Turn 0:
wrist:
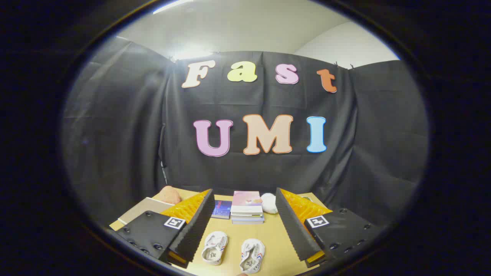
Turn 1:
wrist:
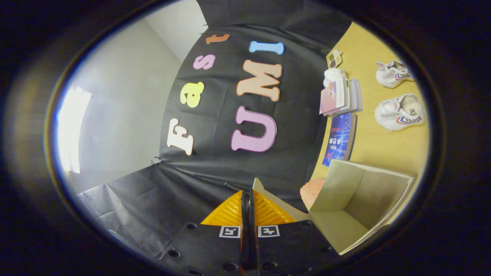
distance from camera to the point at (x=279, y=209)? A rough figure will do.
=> 9 centimetres
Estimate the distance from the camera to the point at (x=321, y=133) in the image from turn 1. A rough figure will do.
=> 80 centimetres
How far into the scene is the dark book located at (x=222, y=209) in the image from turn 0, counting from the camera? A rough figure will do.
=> 60 centimetres
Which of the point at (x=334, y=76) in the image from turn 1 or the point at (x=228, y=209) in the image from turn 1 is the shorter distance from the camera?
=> the point at (x=228, y=209) in the image from turn 1
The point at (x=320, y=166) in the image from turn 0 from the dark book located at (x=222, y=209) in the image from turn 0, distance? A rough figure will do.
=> 80 centimetres
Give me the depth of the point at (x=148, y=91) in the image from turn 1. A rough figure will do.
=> 83 centimetres
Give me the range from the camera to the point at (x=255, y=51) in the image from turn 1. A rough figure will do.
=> 78 centimetres
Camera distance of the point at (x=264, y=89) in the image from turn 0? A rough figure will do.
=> 87 centimetres
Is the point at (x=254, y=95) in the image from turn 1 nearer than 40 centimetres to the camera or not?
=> no
